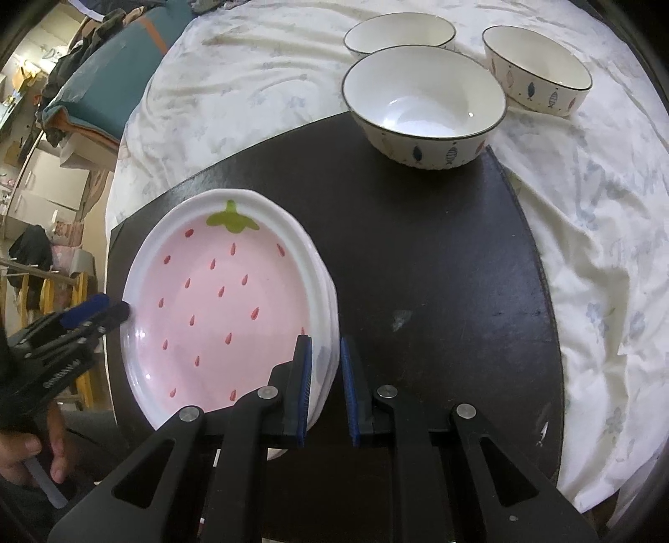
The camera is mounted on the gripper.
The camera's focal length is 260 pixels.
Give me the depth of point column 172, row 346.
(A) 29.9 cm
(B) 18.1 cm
B

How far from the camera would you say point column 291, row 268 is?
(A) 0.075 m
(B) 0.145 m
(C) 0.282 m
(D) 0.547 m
B

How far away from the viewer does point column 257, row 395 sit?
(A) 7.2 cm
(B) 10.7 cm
A

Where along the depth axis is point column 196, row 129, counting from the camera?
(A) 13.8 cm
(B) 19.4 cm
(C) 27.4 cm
C

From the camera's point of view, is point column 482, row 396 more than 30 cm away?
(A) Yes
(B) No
B

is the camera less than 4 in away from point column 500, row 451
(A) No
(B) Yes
B

